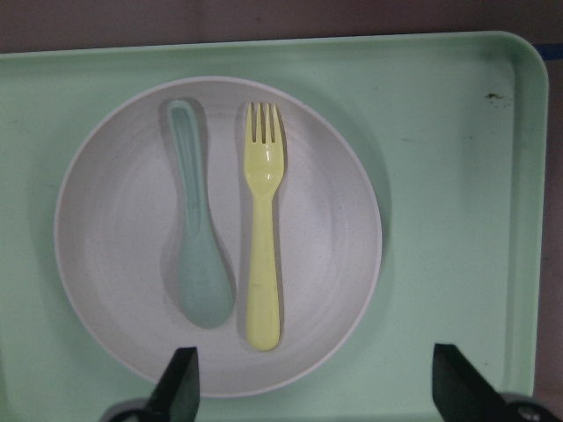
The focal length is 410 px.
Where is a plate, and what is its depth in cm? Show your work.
Location: (118, 214)
Edges: (102, 121), (334, 353)
Size in pixels = sqrt((334 - 102)^2 + (353 - 121)^2) = 328 px
True size: about 20.0 cm
Distance from the camera = focal length * true size / size in pixels = 410 * 20.0 / 328 = 25.0 cm
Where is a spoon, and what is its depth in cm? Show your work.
Location: (206, 292)
Edges: (187, 101), (209, 327)
Size in pixels = sqrt((209 - 187)^2 + (327 - 101)^2) = 227 px
True size: about 14.9 cm
Distance from the camera = focal length * true size / size in pixels = 410 * 14.9 / 227 = 26.9 cm
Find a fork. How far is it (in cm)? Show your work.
Location: (265, 157)
Edges: (264, 105), (264, 350)
Size in pixels = 350 - 105 = 245 px
True size: about 16.2 cm
Distance from the camera = focal length * true size / size in pixels = 410 * 16.2 / 245 = 27.1 cm
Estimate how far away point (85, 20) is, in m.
0.25
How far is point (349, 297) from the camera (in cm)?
26.8
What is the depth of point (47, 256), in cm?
27.4
